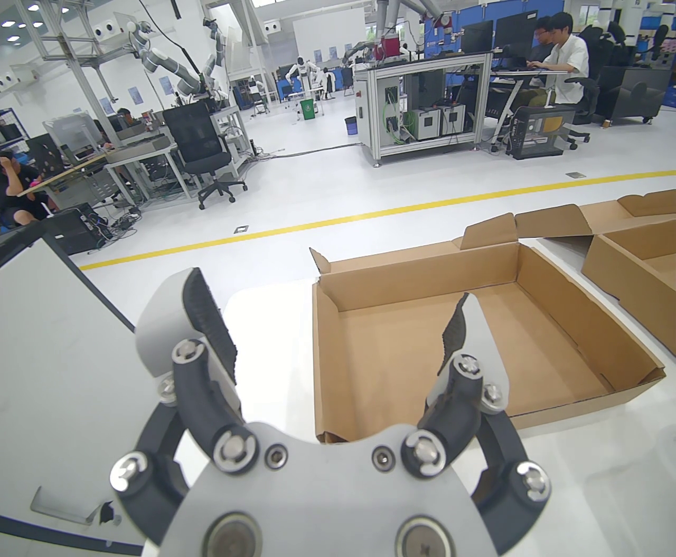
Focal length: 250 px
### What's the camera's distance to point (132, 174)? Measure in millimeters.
Close to 3294 mm.

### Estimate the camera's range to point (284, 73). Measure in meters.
I'd say 5.734 m.

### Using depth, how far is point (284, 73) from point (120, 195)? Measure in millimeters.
~4712 mm

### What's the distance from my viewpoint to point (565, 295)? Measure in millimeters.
300 mm from the camera.

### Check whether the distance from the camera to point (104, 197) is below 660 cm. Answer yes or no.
yes

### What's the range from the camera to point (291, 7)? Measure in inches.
Somewhere near 186.8 in.

